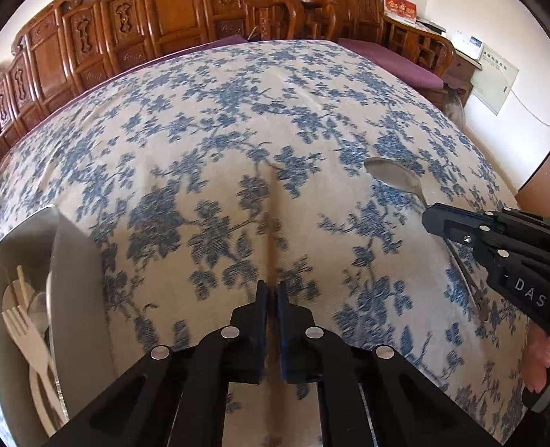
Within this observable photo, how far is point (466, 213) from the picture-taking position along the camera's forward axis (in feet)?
0.357

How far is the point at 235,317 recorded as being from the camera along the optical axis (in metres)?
0.092

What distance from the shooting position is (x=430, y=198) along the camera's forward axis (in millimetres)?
171

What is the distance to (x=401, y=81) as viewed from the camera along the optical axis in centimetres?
32.5

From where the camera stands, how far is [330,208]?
0.530 feet

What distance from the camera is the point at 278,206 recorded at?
16.2 cm

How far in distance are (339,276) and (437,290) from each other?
7.9 cm

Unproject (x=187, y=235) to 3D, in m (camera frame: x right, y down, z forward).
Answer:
(-0.061, 0.008, 0.148)

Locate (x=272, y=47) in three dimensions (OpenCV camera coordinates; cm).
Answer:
(-0.5, -38.7, 38.7)

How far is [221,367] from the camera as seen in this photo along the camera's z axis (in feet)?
0.208

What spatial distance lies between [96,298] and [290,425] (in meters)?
0.144

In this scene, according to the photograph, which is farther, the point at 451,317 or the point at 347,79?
the point at 347,79

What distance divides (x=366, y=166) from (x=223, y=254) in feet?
0.411

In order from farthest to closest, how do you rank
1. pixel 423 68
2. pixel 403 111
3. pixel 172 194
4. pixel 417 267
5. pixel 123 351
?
pixel 423 68 → pixel 403 111 → pixel 172 194 → pixel 417 267 → pixel 123 351

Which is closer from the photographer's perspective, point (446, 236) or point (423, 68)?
point (446, 236)

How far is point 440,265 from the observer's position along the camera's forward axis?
0.452 ft

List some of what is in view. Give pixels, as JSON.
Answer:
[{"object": "fork", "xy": [23, 331]}]

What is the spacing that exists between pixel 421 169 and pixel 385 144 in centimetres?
4.6
